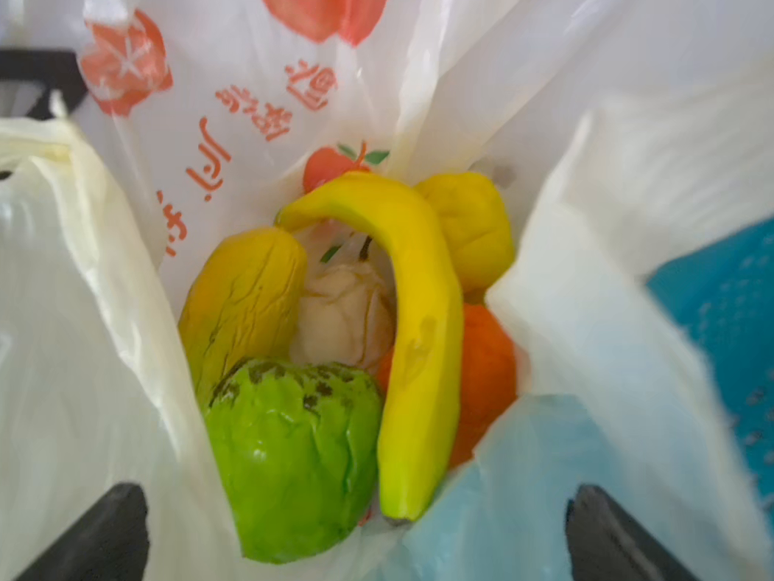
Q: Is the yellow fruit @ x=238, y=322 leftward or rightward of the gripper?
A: To reach the yellow fruit @ x=238, y=322, the hand has to go left.
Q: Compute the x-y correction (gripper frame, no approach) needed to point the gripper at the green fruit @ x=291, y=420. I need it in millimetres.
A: To center the green fruit @ x=291, y=420 on the tool axis, the gripper moves 21 millimetres left and 44 millimetres down.
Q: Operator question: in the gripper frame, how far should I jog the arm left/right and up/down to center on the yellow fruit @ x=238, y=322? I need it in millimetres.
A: The sideways and vertical offset from the gripper's axis to the yellow fruit @ x=238, y=322 is 50 millimetres left and 41 millimetres down.
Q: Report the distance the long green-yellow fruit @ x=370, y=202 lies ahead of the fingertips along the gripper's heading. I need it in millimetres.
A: The approach depth from the fingertips to the long green-yellow fruit @ x=370, y=202 is about 127 millimetres.
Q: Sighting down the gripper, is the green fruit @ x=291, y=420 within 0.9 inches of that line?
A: No
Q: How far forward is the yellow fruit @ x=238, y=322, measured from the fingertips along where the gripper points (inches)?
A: The approach depth from the fingertips to the yellow fruit @ x=238, y=322 is about 4.4 inches.
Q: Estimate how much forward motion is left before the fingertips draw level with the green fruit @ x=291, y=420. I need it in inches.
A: The fingertips would come level with the green fruit @ x=291, y=420 after a forward move of 2.5 inches.
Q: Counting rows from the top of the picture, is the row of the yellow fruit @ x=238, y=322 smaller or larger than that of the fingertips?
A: The row number is smaller for the yellow fruit @ x=238, y=322.
